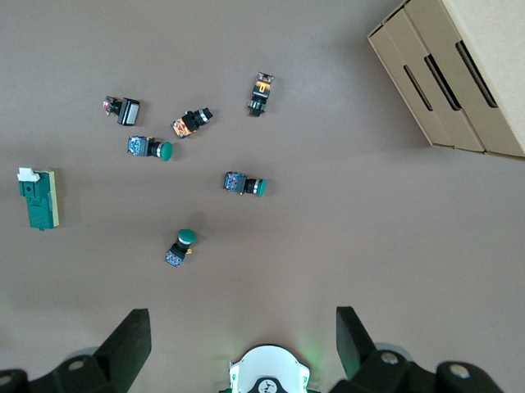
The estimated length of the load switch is 5.0 inches.
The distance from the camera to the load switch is 25.2 inches.
